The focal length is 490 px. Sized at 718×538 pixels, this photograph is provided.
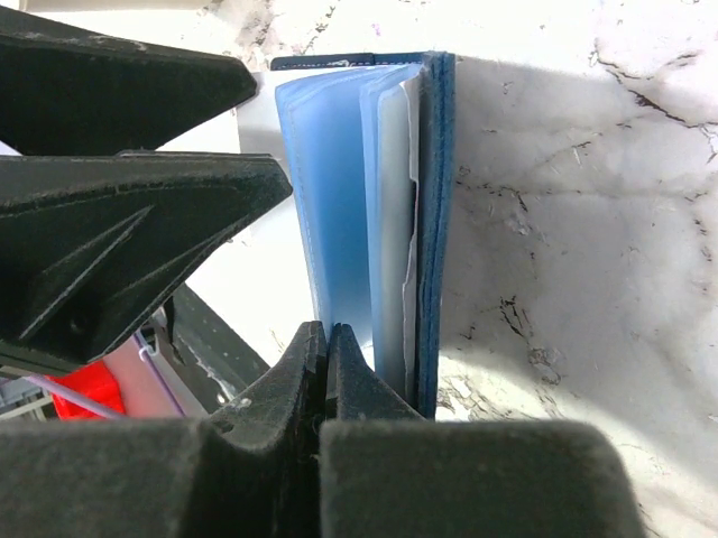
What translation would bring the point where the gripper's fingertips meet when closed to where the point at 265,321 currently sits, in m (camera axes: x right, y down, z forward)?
(-0.046, 0.011, 0.133)

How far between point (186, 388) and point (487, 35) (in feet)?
1.34

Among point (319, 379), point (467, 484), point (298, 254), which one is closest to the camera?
point (467, 484)

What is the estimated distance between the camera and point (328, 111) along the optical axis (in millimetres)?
117

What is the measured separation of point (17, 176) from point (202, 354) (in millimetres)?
302

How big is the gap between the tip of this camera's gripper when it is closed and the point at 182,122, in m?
0.09

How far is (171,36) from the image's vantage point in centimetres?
25.7

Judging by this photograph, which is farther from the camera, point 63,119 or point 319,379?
point 63,119

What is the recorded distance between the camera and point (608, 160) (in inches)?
4.52

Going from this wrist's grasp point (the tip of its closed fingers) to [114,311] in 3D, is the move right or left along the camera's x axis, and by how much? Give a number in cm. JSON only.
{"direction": "left", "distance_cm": 6.2}

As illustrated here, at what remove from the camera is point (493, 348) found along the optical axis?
15.9 centimetres

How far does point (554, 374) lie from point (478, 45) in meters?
0.10

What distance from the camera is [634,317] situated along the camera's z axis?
4.79 inches

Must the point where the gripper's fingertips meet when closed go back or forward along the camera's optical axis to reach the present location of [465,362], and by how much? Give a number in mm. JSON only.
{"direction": "forward", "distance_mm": 22}

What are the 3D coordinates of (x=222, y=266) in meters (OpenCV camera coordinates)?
(-0.085, -0.002, 0.302)

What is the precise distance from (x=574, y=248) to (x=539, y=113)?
3.6 cm

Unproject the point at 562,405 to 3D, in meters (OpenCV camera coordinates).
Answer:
(0.061, 0.041, 0.146)

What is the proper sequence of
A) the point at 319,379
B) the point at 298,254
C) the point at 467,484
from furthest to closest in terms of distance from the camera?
the point at 298,254 → the point at 319,379 → the point at 467,484

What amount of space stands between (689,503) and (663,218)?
0.08 meters

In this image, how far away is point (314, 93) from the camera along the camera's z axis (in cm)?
11.7

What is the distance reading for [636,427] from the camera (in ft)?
0.43

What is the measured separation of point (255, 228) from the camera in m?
0.25

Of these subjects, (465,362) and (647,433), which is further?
(465,362)

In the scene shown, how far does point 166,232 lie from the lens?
13.0cm

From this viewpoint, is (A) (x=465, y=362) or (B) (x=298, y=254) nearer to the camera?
(A) (x=465, y=362)

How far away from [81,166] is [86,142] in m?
0.06

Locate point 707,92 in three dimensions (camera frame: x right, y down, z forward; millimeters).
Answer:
(69, -35, 97)
